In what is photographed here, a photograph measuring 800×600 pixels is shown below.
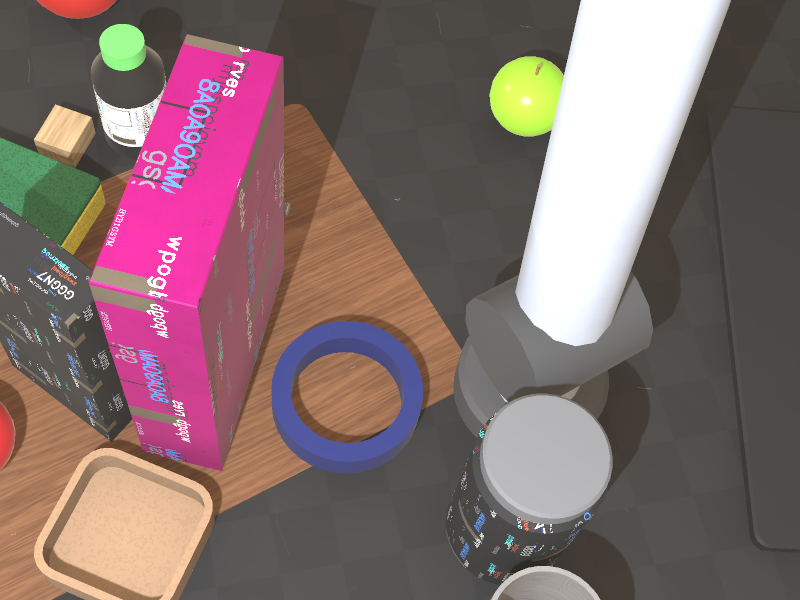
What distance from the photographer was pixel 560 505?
63.1 centimetres

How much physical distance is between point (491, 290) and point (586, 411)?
0.326 ft

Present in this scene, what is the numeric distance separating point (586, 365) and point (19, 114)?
0.478m

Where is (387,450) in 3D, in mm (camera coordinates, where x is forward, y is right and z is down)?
(768, -8, 98)

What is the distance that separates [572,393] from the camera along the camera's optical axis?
0.767 m

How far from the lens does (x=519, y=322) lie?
681 millimetres

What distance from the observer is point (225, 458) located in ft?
2.552

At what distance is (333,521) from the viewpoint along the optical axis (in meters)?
0.768

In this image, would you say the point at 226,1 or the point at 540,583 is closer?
the point at 540,583

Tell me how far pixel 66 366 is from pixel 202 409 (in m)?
0.087

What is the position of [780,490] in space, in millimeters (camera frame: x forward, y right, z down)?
(792, 257, 129)

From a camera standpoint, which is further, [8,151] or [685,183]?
[685,183]

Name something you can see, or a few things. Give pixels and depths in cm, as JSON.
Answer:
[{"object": "box", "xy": [197, 250], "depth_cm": 57.3}]

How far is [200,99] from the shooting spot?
61.3cm

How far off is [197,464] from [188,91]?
271 mm

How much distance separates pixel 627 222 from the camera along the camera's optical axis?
58.4cm

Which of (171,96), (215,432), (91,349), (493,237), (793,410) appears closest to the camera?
(171,96)

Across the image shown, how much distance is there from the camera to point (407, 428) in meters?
0.776
